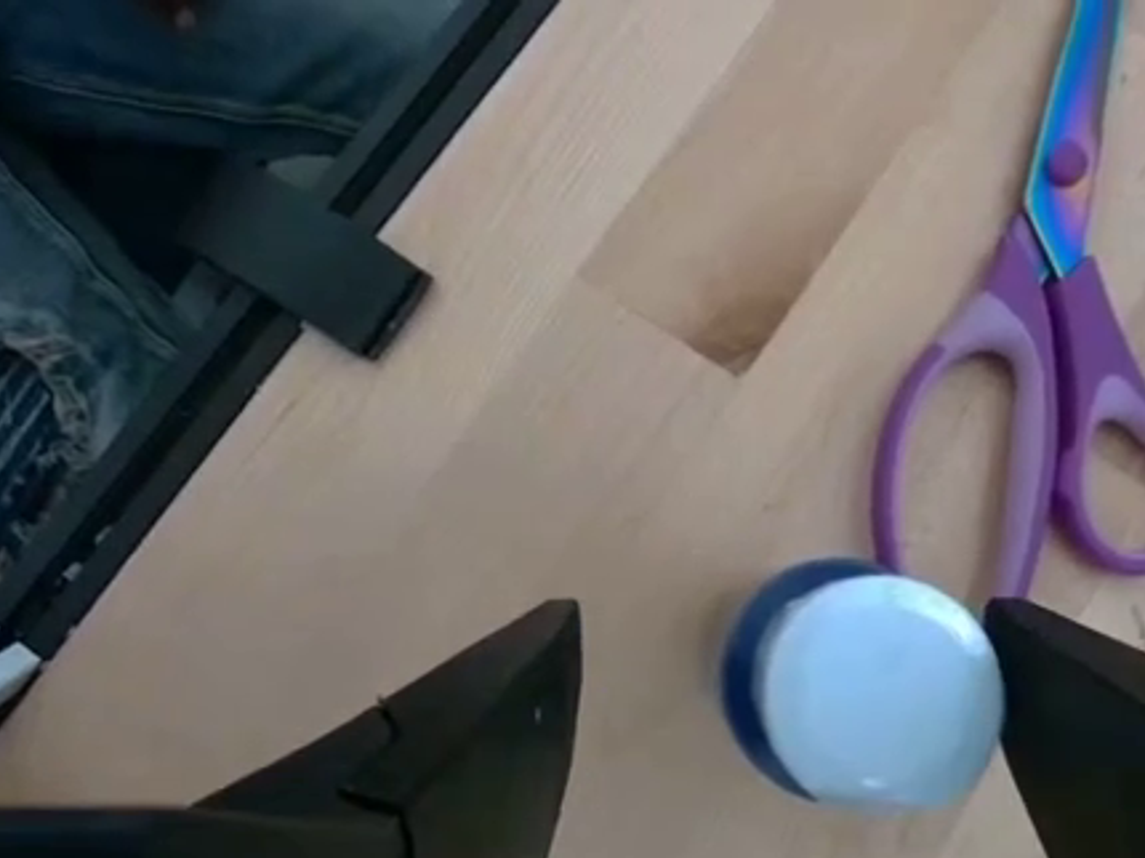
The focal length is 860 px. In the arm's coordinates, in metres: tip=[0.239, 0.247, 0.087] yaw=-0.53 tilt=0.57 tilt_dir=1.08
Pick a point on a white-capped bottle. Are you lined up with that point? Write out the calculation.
White-capped bottle: at (866, 683)
Going straight down, the gripper lands at: (778, 633)
Offset right in the image ~ 0.009 m
Offset up in the image ~ -0.005 m
Image right, in the arm's axes = (cos(yaw), sin(yaw)) = (cos(-0.53), sin(-0.53)) = (0.863, -0.506)
Image up, in the arm's axes = (-sin(yaw), cos(yaw)) = (0.506, 0.863)
Move = offset right * image right + offset up * image up = 0.009 * (0.863, -0.506) + (-0.005) * (0.506, 0.863) = (0.005, -0.009) m
Goal = tip + move = (0.239, 0.247) + (0.005, -0.009) = (0.244, 0.238) m
Length of the move = sqrt(0.005**2 + (-0.009)**2) = 0.010 m
Lined up (within 0.02 m)? 0.010 < 0.02, so yes
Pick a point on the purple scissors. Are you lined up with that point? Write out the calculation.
Purple scissors: at (1066, 374)
Going straight down, the gripper lands at: (778, 633)
Offset right in the image ~ 0.073 m
Offset up in the image ~ 0.063 m
Image right, in the arm's axes = (cos(yaw), sin(yaw)) = (cos(-0.53), sin(-0.53)) = (0.863, -0.506)
Image up, in the arm's axes = (-sin(yaw), cos(yaw)) = (0.506, 0.863)
Move = offset right * image right + offset up * image up = 0.073 * (0.863, -0.506) + 0.063 * (0.506, 0.863) = (0.095, 0.017) m
Goal = tip + move = (0.239, 0.247) + (0.095, 0.017) = (0.334, 0.264) m
Length of the move = sqrt(0.095**2 + 0.017**2) = 0.097 m
Lined up (within 0.02 m)? 0.097 >= 0.02, so no
